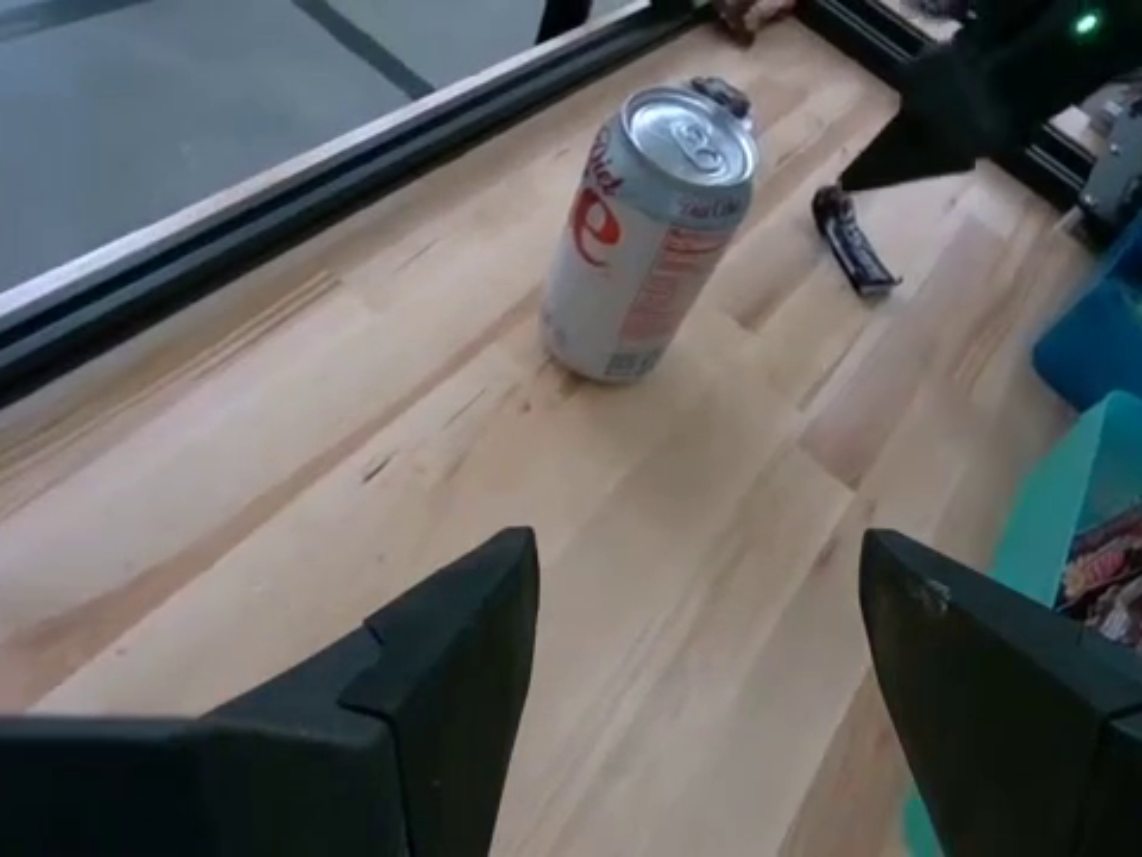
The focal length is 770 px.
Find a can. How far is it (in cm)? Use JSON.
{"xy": [667, 179], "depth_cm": 27.5}
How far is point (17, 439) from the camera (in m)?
0.272
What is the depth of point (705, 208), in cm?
28.2
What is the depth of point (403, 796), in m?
0.059
